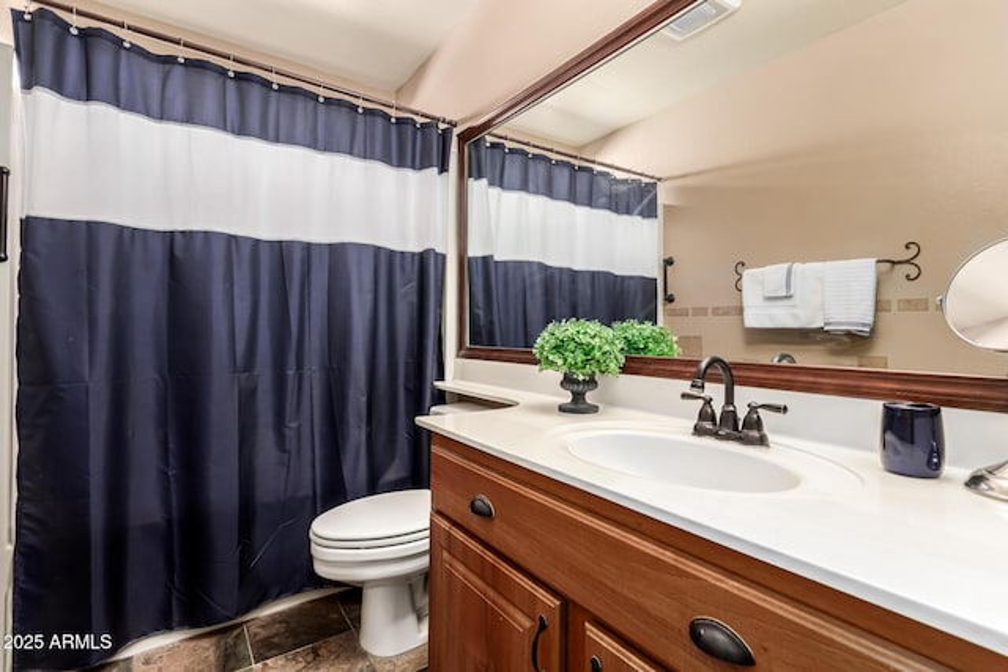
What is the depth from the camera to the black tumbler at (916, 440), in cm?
72.6
